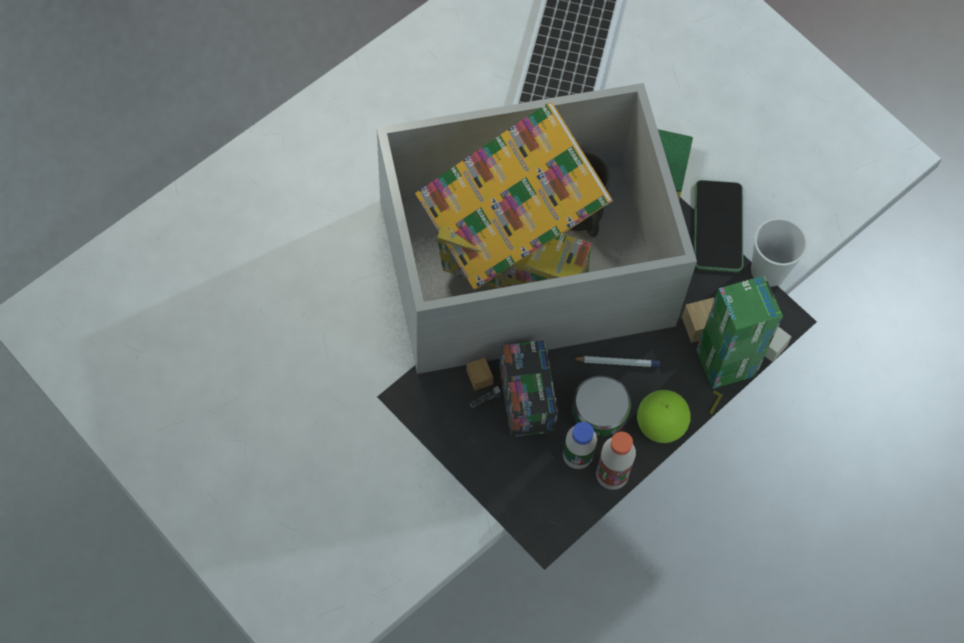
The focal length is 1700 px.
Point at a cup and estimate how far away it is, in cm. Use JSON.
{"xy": [777, 249], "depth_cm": 261.2}
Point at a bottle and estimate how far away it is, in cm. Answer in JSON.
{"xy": [616, 461], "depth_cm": 237.2}
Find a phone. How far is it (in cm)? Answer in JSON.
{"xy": [718, 225], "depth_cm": 264.3}
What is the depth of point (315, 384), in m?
2.519
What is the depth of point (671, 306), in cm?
250.5
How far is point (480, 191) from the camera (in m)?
2.409
